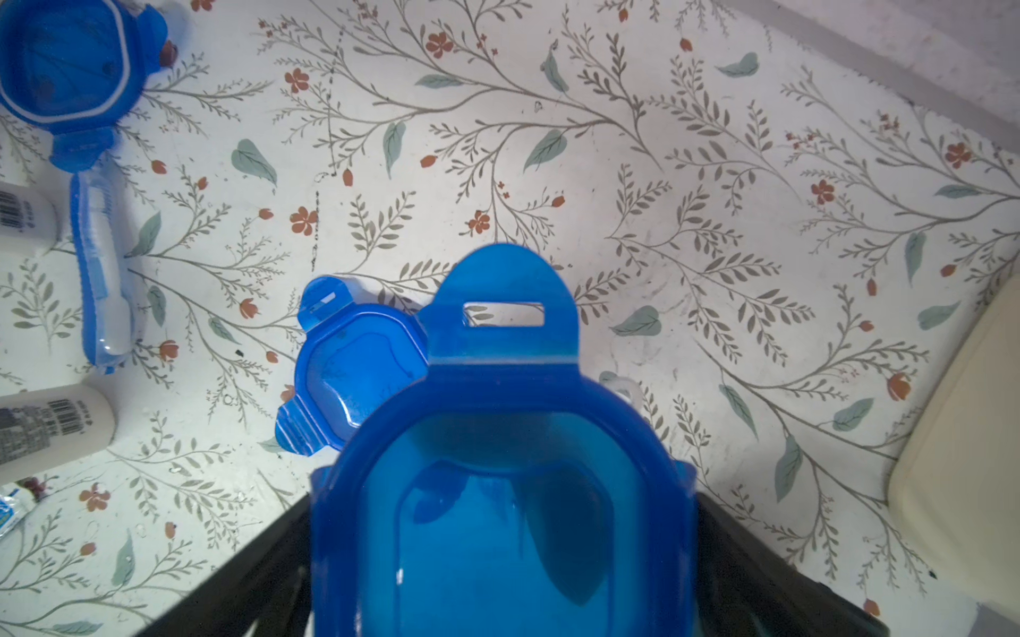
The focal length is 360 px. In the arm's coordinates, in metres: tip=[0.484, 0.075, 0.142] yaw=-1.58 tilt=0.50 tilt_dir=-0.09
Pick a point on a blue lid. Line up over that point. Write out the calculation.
Blue lid: at (101, 65)
Where the gripper would land: (497, 406)
Gap right in the image ≈ -0.244 m
Gap up in the image ≈ 0.192 m
Image right, in the arm's axes = (cos(yaw), sin(yaw)) = (cos(-1.58), sin(-1.58)) = (-0.009, -1.000)
Image up, in the arm's axes = (-sin(yaw), cos(yaw)) = (1.000, -0.009)
Move = gap right * image right + gap up * image up = -0.244 * (-0.009, -1.000) + 0.192 * (1.000, -0.009) = (0.194, 0.242) m
Target = tip + move = (0.484, 0.075) + (0.194, 0.242) = (0.678, 0.317) m
Distance to move = sqrt(0.194^2 + 0.242^2) = 0.310 m
Lined up before the move (within 0.02 m)? 0.310 >= 0.02, so no
